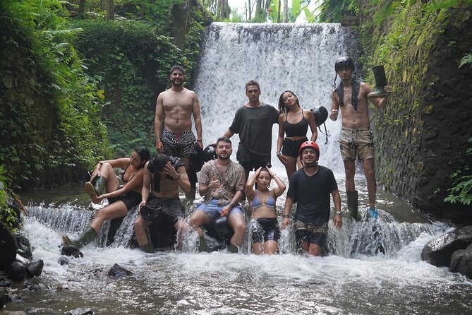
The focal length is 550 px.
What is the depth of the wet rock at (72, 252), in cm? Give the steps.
Endpoints: (60, 250), (83, 255)
Real span ≈ 27.5 cm
Apparent span = √((83 - 60)² + (255 - 250)²) = 24 px
Distance from the camera = focal length · real span / apparent span = 550 · 27.5 / 24 = 630.2 cm
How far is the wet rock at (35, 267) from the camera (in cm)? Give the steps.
Endpoints: (35, 260), (35, 276)
Real span ≈ 16.0 cm
Apparent span = 276 - 260 = 16 px
Distance from the camera = focal length · real span / apparent span = 550 · 16.0 / 16 = 550.0 cm
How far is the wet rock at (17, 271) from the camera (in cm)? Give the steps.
Endpoints: (5, 271), (26, 272)
Real span ≈ 20.8 cm
Apparent span = √((26 - 5)² + (272 - 271)²) = 21 px
Distance from the camera = focal length · real span / apparent span = 550 · 20.8 / 21 = 544.8 cm
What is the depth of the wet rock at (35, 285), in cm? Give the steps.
Endpoints: (24, 287), (43, 284)
Real span ≈ 18.6 cm
Apparent span = √((43 - 24)² + (287 - 284)²) = 19 px
Distance from the camera = focal length · real span / apparent span = 550 · 18.6 / 19 = 538.4 cm
